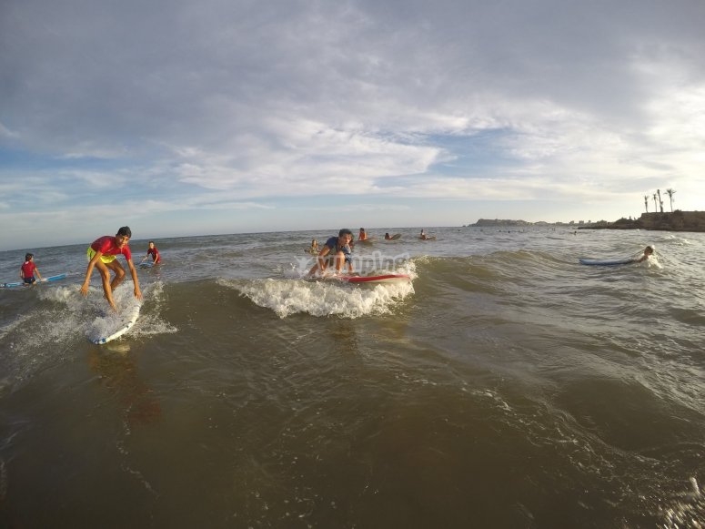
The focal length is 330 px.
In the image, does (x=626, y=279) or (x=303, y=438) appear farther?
(x=626, y=279)

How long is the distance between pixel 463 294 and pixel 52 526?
8718 mm

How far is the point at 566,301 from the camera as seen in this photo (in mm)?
8203

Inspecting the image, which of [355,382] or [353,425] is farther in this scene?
[355,382]

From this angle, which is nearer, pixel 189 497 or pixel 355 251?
pixel 189 497

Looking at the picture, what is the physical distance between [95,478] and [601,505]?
402cm

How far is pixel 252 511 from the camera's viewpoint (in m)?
2.45

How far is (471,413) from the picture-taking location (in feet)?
11.2

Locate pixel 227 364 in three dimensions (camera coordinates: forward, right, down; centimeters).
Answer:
(492, -187, 150)

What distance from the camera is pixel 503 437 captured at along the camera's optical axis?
3.08 meters

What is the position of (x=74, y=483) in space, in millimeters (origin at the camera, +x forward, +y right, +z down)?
(2750, -2332, 1829)

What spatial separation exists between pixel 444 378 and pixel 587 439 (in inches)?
59.7

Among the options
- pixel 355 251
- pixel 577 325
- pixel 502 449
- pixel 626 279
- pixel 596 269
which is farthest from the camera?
pixel 355 251

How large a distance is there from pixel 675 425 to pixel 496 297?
5.73 metres

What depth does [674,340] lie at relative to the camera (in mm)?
5328

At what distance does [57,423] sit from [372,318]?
511cm

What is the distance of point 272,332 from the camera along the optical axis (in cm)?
627

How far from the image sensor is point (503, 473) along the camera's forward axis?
2.68 meters

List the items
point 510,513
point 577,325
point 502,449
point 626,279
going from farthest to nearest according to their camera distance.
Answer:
point 626,279
point 577,325
point 502,449
point 510,513

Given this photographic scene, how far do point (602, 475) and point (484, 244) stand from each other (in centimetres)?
2850

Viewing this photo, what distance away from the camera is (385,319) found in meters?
7.03

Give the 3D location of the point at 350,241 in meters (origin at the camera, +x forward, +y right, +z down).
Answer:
(11.27, -0.06, -0.78)

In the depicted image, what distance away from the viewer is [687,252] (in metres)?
19.8
